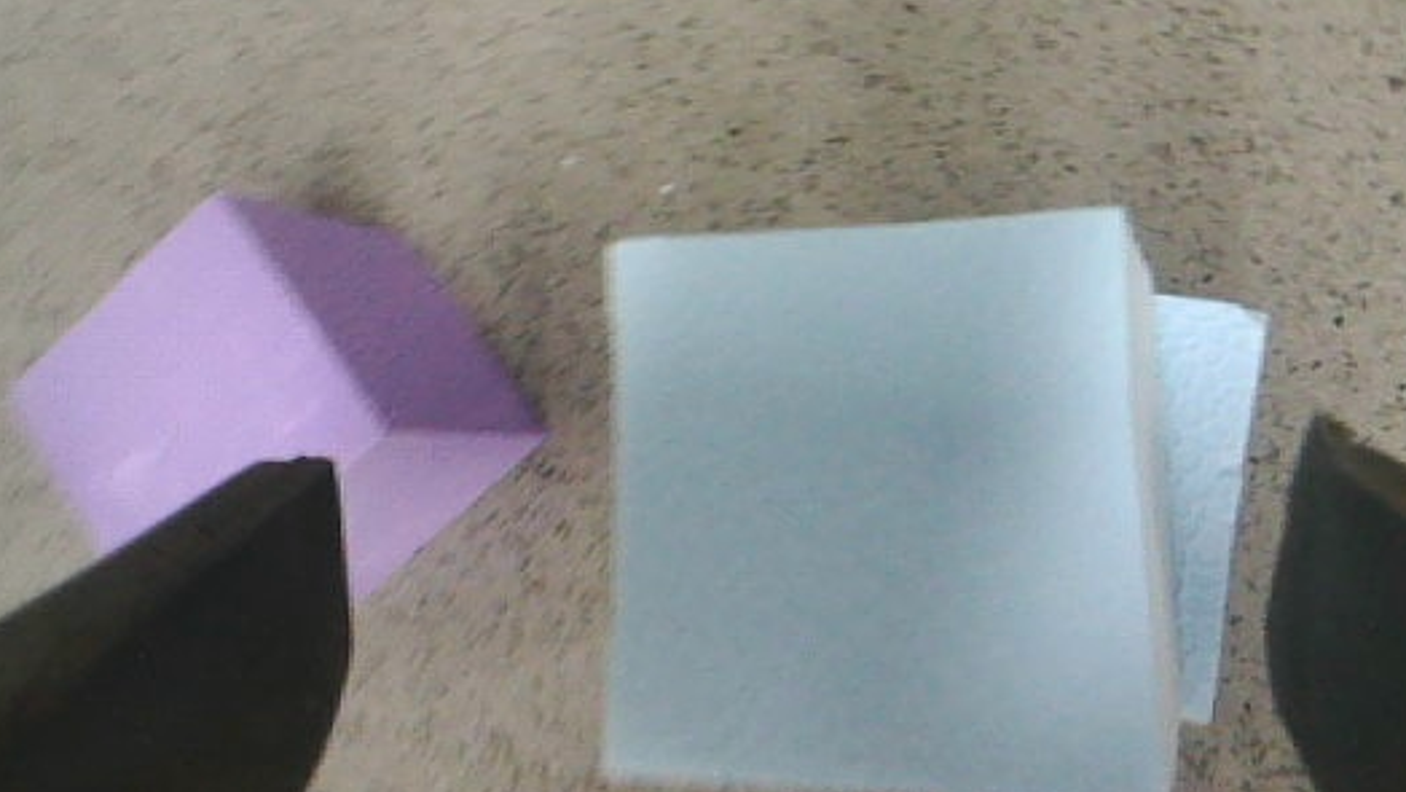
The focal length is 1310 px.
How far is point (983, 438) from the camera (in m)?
0.134
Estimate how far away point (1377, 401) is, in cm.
23.7
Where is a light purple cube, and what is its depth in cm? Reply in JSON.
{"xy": [272, 331], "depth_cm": 23.6}
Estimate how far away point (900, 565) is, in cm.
13.5
